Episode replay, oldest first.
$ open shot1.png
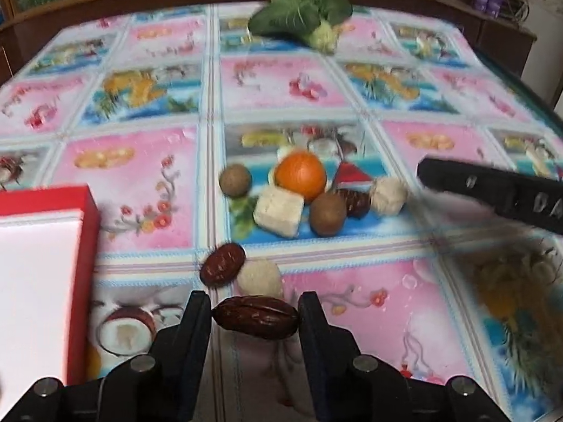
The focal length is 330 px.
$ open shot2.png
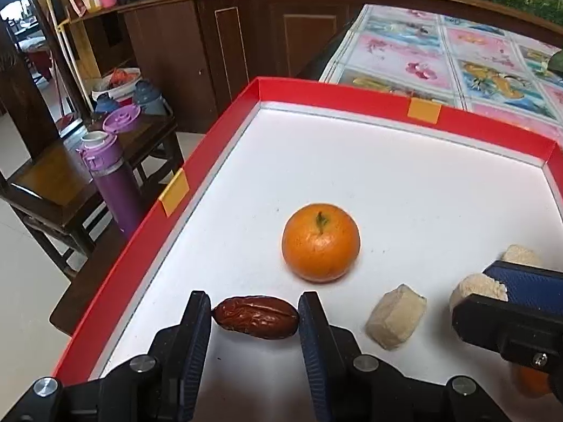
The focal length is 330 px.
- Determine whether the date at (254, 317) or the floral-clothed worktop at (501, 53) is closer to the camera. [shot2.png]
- The date.
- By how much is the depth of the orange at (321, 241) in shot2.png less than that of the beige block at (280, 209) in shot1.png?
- 5.7 centimeters.
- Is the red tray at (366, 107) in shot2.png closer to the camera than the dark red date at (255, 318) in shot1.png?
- No.
